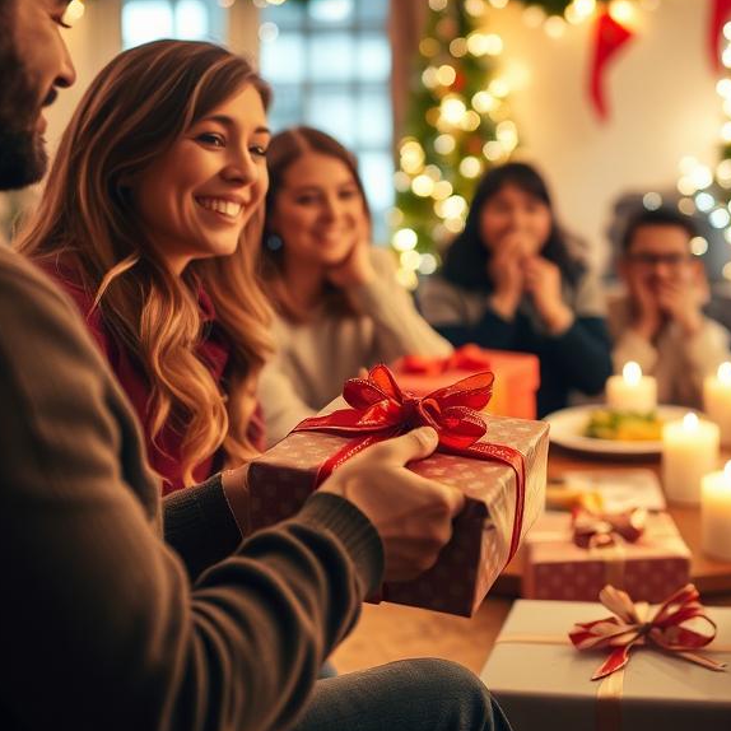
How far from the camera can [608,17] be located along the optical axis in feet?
16.5

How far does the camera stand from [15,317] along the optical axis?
0.83 m

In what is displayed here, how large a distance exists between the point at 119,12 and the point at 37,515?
218 inches

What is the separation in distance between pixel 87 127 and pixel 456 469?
0.85 metres

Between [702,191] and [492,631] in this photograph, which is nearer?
[492,631]

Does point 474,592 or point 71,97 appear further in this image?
point 71,97

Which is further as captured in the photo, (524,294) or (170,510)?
(524,294)

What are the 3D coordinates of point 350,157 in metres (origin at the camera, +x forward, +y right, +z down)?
(2.80, -0.03, -0.45)

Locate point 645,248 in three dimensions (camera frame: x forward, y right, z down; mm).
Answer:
(3296, 711, -296)

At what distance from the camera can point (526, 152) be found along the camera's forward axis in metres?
5.29

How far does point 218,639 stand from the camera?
2.90 ft

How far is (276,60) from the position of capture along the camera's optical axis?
5.80 meters

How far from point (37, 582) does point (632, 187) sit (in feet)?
15.4

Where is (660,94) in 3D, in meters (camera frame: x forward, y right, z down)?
(5.12, 1.17, -1.08)

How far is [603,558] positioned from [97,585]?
130 centimetres

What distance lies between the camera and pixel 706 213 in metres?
4.95

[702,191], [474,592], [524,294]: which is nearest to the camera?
[474,592]

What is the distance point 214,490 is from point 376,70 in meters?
4.52

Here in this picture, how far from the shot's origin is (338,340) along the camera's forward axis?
2.86 meters

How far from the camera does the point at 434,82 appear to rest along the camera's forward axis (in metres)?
5.22

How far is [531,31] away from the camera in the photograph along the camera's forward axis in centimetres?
520

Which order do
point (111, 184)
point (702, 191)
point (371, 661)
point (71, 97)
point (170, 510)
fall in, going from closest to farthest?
point (170, 510)
point (111, 184)
point (371, 661)
point (702, 191)
point (71, 97)

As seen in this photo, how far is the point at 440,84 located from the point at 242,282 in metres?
3.39
